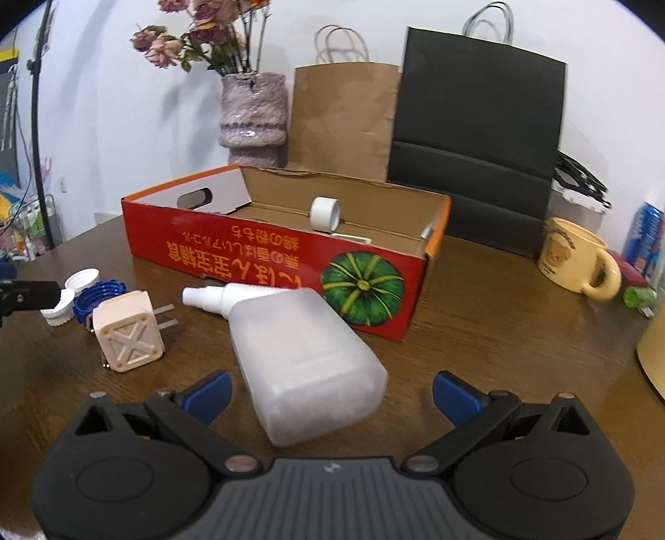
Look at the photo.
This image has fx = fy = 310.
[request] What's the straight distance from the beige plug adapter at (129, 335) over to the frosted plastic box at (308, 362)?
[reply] Roughly 11.9 cm.
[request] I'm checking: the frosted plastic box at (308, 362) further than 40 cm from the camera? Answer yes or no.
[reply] no
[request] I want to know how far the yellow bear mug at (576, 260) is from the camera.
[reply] Its depth is about 31.3 cm.
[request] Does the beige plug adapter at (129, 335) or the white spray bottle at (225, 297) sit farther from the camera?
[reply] The white spray bottle lies farther out.
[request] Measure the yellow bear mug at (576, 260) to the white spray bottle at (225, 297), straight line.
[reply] Just about 41.5 cm.
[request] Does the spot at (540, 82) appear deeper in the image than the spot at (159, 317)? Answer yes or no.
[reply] yes
